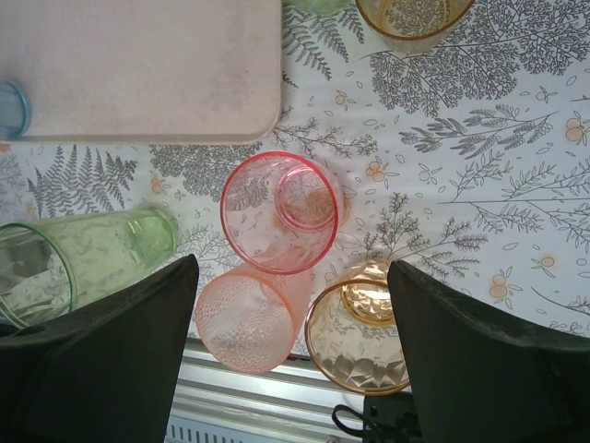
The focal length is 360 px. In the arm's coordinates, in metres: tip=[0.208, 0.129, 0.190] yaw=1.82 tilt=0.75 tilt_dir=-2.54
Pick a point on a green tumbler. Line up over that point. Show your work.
Green tumbler: at (60, 283)
Going straight down, the gripper lands at: (337, 227)
Gap right in the image ≈ -0.204 m
Gap up in the image ≈ -0.050 m
Image right, in the arm's axes = (cos(yaw), sin(yaw)) = (cos(1.82), sin(1.82)) = (-0.247, 0.969)
Image up, in the arm's axes = (-sin(yaw), cos(yaw)) = (-0.969, -0.247)
Move = gap right × image right + gap up × image up = -0.204 × (-0.247, 0.969) + (-0.050) × (-0.969, -0.247) = (0.099, -0.185) m
Goal = tip + move = (0.208, 0.129) + (0.099, -0.185) = (0.307, -0.056) m
Length of the move = √(0.099² + (-0.185)²) = 0.210 m
Already lined up (within 0.02 m)? 0.210 ≥ 0.02, so no
